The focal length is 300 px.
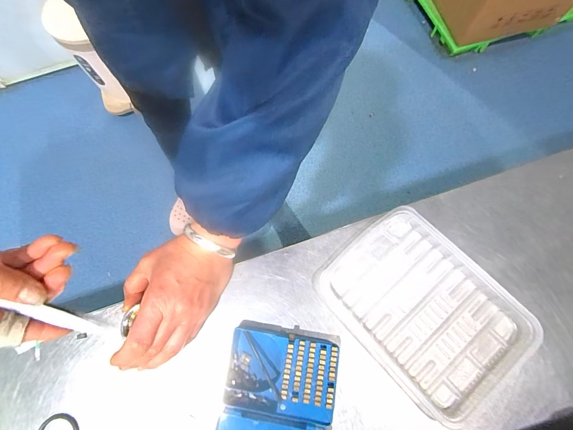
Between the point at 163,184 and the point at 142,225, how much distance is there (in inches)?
6.83

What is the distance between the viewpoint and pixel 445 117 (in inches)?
49.79

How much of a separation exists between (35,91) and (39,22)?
258 mm

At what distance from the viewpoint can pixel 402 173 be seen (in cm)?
120.3

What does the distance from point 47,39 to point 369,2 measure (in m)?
1.544

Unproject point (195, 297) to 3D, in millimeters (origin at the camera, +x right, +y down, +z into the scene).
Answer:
(-88, 79, 289)

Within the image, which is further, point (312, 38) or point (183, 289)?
point (183, 289)

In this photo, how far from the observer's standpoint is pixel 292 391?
28.7cm

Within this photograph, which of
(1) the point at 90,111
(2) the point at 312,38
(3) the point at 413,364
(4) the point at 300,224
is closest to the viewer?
(2) the point at 312,38

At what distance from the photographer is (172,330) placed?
11.08 inches

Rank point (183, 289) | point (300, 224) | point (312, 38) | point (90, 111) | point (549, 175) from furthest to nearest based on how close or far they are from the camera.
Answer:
point (90, 111), point (300, 224), point (549, 175), point (183, 289), point (312, 38)

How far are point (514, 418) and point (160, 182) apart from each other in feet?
3.759

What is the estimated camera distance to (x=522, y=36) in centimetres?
142.0

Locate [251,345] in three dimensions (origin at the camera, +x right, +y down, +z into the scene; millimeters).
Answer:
(-37, 134, 310)

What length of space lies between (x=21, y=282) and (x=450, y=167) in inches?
52.18

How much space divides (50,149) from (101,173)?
0.252m

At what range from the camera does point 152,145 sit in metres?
1.180

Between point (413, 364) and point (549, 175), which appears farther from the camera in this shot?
point (549, 175)

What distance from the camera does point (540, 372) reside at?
32.4 centimetres

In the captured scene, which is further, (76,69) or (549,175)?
(76,69)

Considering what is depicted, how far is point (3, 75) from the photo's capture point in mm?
1186

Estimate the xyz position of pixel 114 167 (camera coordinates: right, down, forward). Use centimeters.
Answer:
(-67.8, -18.7, 116.9)

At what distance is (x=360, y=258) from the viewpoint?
34.5 cm
